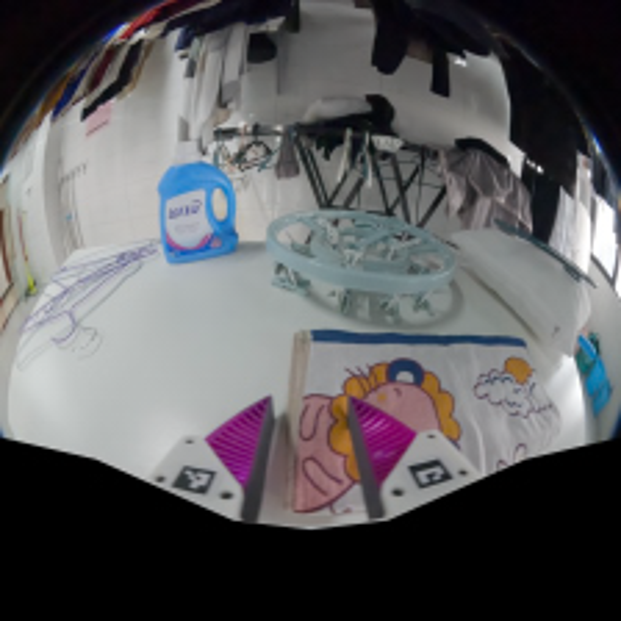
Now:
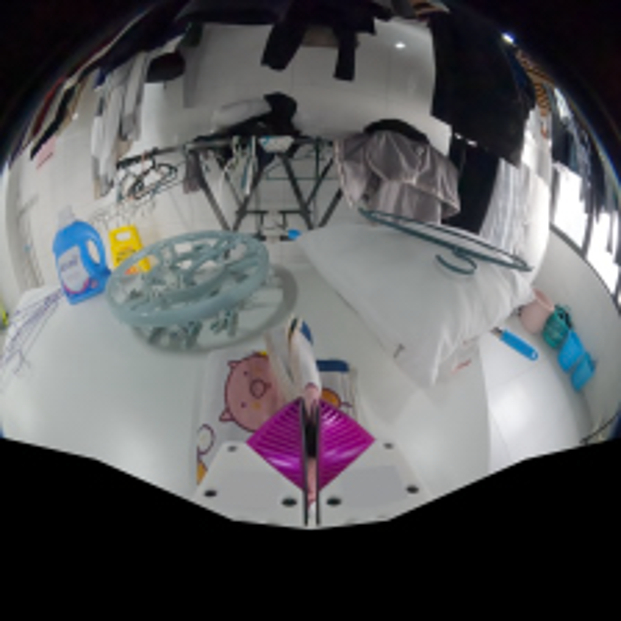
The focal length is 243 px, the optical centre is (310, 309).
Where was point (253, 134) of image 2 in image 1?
[366, 130]
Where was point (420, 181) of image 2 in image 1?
[506, 201]
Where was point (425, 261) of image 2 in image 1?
[558, 270]
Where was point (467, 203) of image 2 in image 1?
[536, 226]
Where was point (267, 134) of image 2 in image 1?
[376, 132]
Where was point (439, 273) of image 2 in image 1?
[567, 279]
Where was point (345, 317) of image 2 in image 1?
[499, 309]
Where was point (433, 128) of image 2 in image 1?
[502, 150]
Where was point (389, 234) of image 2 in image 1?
[528, 245]
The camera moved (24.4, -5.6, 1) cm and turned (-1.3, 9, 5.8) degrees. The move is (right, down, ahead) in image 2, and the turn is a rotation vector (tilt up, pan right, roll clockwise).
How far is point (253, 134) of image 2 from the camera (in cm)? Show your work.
Same point in image 1: (366, 130)
Lens distortion: too large to triangulate
Depth: about 73.1 cm
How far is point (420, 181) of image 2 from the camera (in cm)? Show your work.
Same point in image 1: (506, 201)
Lens distortion: too large to triangulate
Depth: about 80.2 cm
